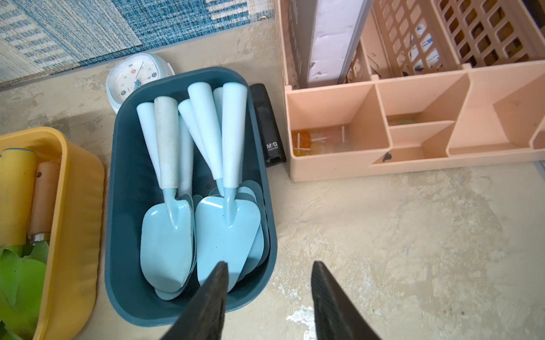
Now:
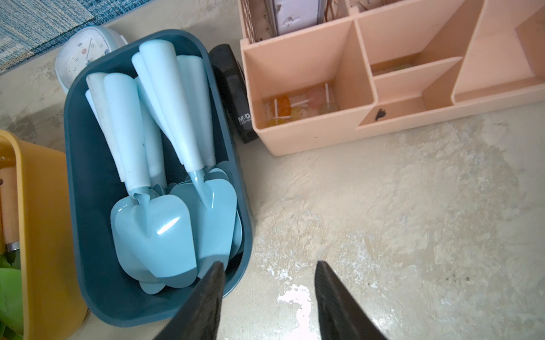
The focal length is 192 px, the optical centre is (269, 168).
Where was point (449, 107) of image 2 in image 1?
[444, 158]
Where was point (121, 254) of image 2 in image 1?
[144, 257]
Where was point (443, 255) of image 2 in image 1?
[441, 288]
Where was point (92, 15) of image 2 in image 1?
[140, 42]
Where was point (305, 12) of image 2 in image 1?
[331, 70]
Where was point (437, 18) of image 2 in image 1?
[435, 90]
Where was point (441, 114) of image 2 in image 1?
[437, 163]
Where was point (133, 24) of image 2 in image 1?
[177, 55]
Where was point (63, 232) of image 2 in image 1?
[85, 230]
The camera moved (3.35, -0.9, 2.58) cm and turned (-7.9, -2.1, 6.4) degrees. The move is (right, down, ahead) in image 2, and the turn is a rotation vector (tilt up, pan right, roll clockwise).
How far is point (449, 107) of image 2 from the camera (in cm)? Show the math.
Same point in image 1: (444, 158)
Lens distortion: small
Without the rotation = (444, 158) rotated by (7.9, 2.1, -6.4) degrees = (458, 109)
Disparity in x = 458 - 449 = 9 px, too small to triangulate
Estimated depth ~ 16.0 cm
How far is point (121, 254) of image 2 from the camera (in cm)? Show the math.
Same point in image 1: (144, 257)
Lens distortion: small, but non-square pixels can throw off triangulation
Estimated depth ~ 20.3 cm
